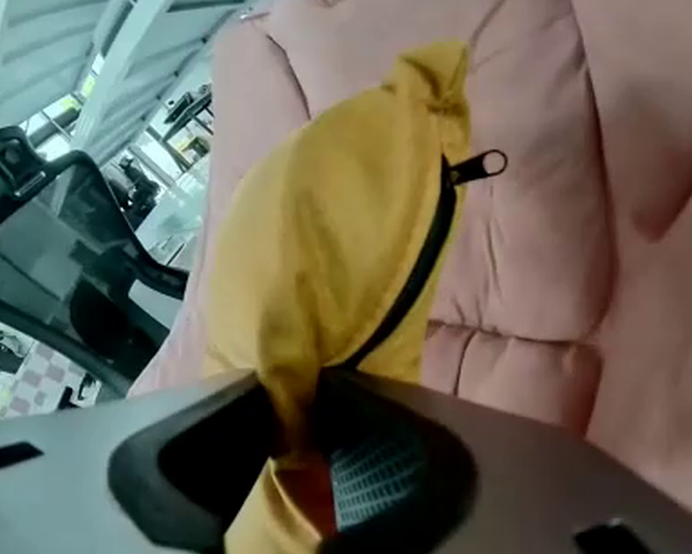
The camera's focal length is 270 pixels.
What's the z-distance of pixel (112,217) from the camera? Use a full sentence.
As far as I can tell, pixel (112,217) is 59.0 centimetres from the camera.

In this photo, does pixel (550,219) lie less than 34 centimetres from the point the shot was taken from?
yes

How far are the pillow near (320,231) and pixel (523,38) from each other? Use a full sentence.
The distance separating the pillow near (320,231) and pixel (523,38) is roughly 27.6 centimetres.

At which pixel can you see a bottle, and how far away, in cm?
This image doesn't seem to have a bottle in it.

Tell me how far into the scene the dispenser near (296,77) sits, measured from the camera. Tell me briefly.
I can't tell, because I don't see any dispenser.

